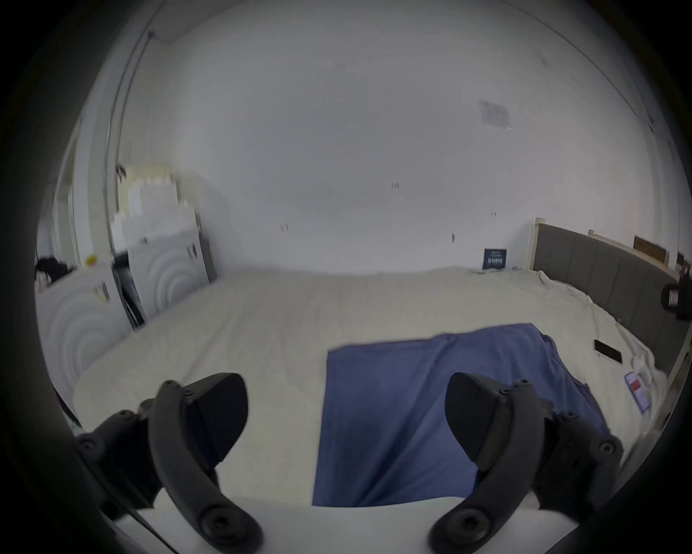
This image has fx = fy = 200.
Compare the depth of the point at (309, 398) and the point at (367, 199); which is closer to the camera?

The point at (309, 398)

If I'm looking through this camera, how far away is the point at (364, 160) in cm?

About 96.9 cm

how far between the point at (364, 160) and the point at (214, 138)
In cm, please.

About 102.5 cm

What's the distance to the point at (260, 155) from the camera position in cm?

About 100.4 cm

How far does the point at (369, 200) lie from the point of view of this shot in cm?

About 104.1 cm

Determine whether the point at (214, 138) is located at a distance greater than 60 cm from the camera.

Yes

